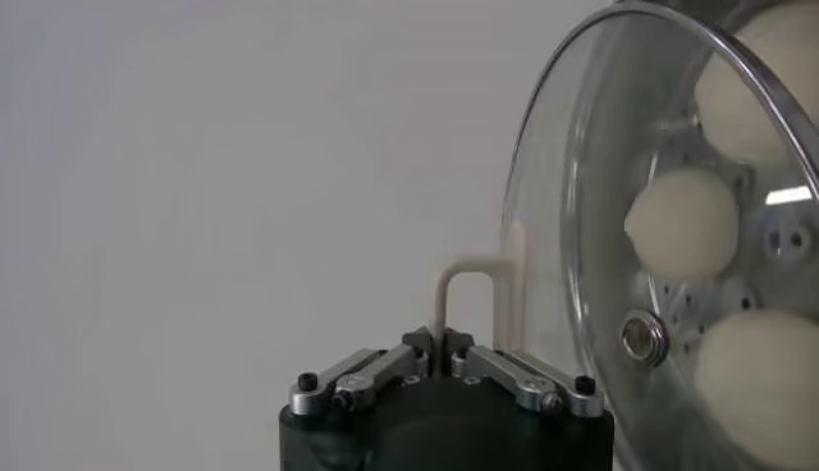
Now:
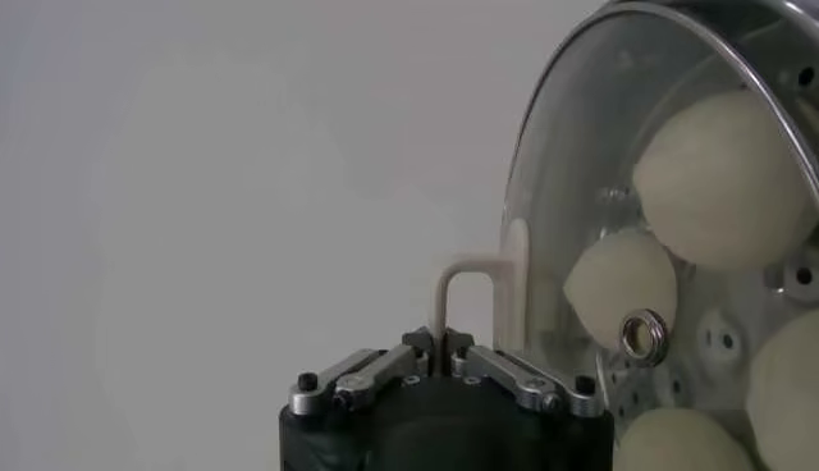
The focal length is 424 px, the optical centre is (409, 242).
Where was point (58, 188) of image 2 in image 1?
[121, 194]
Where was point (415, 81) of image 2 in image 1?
[449, 79]
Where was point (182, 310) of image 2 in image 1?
[237, 304]
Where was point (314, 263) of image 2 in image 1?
[362, 251]
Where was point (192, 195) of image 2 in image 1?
[246, 193]
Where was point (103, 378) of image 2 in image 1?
[162, 374]
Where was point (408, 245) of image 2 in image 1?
[452, 230]
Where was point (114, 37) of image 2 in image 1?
[173, 55]
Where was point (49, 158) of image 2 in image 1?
[113, 166]
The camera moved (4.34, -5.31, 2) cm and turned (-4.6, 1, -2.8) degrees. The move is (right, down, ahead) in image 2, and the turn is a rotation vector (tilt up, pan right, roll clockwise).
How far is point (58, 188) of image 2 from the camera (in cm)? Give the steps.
In image 1: (121, 194)
Lens distortion: small
Without the rotation = (121, 194) rotated by (4.6, -1, 2.8) degrees = (110, 144)
Disparity in x = 110 - 58 = 52 px
Pixels from centre = 110 - 409 = -299 px
Depth = (focal length * move right - pixels from centre * move ahead) / disparity = (424 * 4.34 - (-299) * 2) / 52 = (1840.16 - (-598)) / 52 = 2438.16 / 52 = 46.9 cm
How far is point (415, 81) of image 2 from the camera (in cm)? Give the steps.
In image 1: (449, 79)
Lens distortion: small
Without the rotation = (449, 79) rotated by (4.6, -1, 2.8) degrees = (452, 41)
Disparity in y = 41 - 81 = -40 px
Pixels from centre = 41 - 242 = -201 px
Depth = (focal length * move down - pixels from centre * move ahead) / disparity = (424 * (-5.31) - (-201) * 2) / (-40) = (-2251.44 - (-402)) / (-40) = -1849.44 / (-40) = 46.2 cm
